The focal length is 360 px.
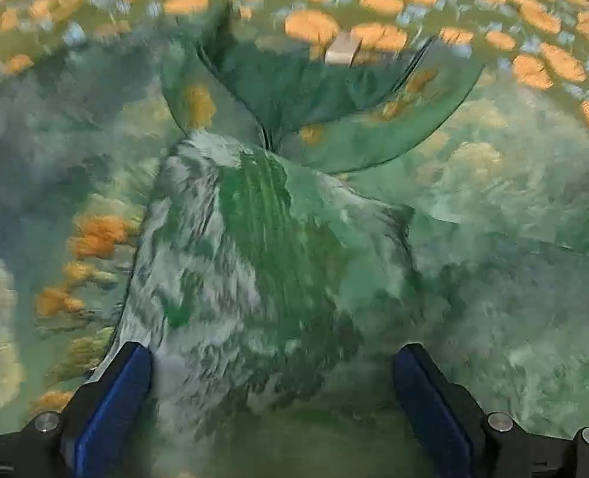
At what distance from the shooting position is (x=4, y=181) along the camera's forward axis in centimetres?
14.3

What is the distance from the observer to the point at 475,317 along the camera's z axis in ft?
0.395

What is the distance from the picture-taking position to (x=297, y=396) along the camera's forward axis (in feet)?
0.364

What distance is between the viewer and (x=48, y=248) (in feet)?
0.435

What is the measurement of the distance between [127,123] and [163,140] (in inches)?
0.97

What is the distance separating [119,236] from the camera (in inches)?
5.38

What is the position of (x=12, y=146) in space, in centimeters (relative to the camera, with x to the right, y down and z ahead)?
(-15.5, -5.4, 15.1)

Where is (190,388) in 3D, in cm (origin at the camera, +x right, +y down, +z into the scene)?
(-3.3, 4.8, 10.7)

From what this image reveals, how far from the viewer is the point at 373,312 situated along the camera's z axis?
12.5cm

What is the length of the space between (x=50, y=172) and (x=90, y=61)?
0.081 metres

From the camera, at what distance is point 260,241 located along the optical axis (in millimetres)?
124

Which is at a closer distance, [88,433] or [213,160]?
[88,433]

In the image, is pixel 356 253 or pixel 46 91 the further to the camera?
pixel 46 91

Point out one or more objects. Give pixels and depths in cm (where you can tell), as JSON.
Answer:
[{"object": "jacket", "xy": [264, 258], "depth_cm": 12.3}, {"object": "open collar", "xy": [311, 88]}]

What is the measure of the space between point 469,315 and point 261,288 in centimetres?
7.7

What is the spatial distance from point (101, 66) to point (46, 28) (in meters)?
0.224

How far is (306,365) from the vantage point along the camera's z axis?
11.5 centimetres

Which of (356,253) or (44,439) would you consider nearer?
(44,439)
